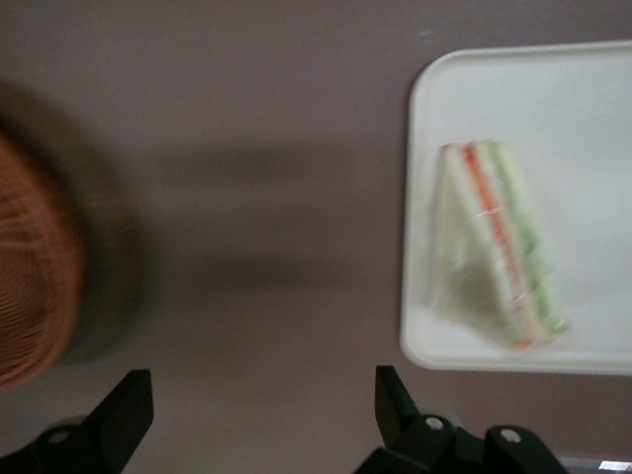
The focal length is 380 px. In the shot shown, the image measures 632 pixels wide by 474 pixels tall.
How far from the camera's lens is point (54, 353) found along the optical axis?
0.34 m

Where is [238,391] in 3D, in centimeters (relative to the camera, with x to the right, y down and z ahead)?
(-8.5, 15.8, 40.5)

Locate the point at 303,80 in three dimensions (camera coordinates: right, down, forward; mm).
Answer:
(-11, -123, 291)

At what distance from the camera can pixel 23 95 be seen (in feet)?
1.04

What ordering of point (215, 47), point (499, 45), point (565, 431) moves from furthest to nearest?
point (565, 431), point (215, 47), point (499, 45)

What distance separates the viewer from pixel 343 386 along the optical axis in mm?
387

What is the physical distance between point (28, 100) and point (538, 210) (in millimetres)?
429

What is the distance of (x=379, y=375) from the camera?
0.14m

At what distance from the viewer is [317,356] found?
1.240ft

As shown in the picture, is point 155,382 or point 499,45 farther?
point 155,382

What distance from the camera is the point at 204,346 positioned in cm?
38.8

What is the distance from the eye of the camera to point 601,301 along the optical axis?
32.4 centimetres

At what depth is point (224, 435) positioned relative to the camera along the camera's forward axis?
1.407ft

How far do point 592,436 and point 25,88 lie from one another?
0.61 metres

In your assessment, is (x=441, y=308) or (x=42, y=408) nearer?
(x=441, y=308)

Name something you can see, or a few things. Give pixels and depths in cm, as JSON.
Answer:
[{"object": "sandwich", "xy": [496, 243], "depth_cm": 31.5}]

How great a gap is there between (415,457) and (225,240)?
282 mm

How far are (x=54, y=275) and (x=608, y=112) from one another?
44.3 cm
